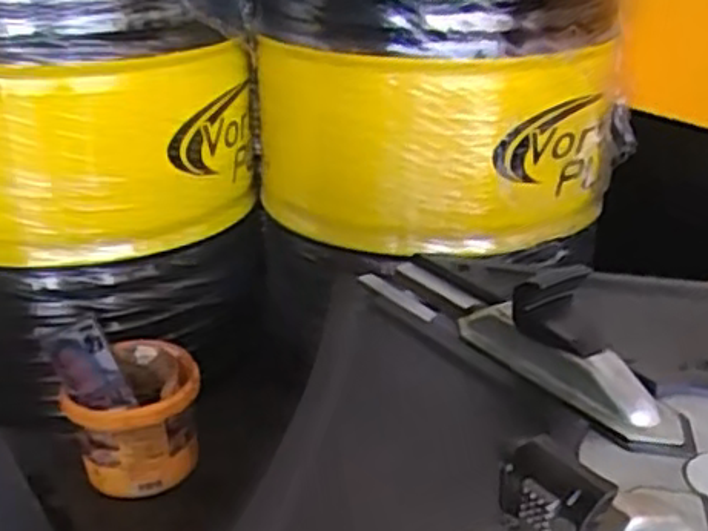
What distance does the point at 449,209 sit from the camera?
123.7cm

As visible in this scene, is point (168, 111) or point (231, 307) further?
point (231, 307)

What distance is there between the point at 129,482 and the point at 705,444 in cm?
86.8

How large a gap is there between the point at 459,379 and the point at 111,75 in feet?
2.428

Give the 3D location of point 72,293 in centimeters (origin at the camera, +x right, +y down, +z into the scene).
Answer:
(-39.5, 4.0, 128.5)

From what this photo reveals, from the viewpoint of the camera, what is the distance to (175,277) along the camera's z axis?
1.327 meters

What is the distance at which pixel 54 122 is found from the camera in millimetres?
1182

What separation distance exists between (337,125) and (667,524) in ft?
2.915

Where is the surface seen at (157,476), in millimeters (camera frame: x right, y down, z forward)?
(-264, 284, 1224)

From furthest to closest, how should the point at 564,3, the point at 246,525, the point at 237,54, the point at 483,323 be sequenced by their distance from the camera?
1. the point at 237,54
2. the point at 564,3
3. the point at 483,323
4. the point at 246,525

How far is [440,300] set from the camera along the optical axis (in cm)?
73.5

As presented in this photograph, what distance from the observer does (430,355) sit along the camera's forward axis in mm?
662

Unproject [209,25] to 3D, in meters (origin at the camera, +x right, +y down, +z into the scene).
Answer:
(-0.193, -0.322, 1.216)

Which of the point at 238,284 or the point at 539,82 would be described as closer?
the point at 539,82

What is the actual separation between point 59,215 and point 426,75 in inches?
20.91

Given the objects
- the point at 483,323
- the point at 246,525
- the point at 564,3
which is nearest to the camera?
the point at 246,525

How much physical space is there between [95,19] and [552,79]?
23.14 inches

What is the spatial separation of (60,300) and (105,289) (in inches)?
2.43

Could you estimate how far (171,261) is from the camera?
1323 mm

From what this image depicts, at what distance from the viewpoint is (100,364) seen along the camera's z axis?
119.3cm

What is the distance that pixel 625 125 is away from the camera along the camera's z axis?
140.8 cm

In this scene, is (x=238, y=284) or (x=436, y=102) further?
(x=238, y=284)

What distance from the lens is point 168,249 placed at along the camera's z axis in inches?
51.74
